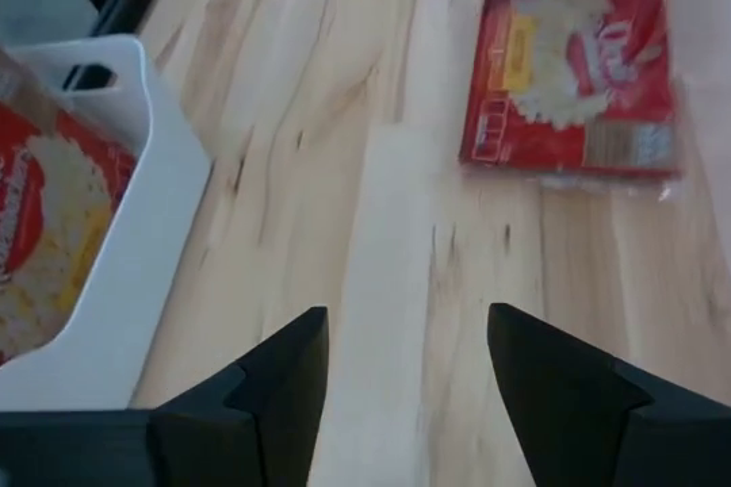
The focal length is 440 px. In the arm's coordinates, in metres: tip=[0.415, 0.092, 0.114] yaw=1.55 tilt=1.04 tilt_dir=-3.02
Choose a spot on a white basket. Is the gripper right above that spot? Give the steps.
White basket: at (79, 374)
Going straight down, the gripper lands at: (445, 431)
Offset right in the image ≈ -0.146 m
Offset up in the image ≈ 0.019 m
Image right, in the arm's axes = (cos(yaw), sin(yaw)) = (cos(1.55), sin(1.55)) = (0.021, 1.000)
Image up, in the arm's axes = (-sin(yaw), cos(yaw)) = (-1.000, 0.021)
Move = offset right × image right + offset up × image up = -0.146 × (0.021, 1.000) + 0.019 × (-1.000, 0.021) = (-0.022, -0.146) m
New position = tip + move = (0.415, 0.092) + (-0.022, -0.146) = (0.393, -0.054) m
Length of the move = √((-0.022)² + (-0.146)²) = 0.148 m
Lined up (within 0.02 m)? 0.148 ≥ 0.02, so no
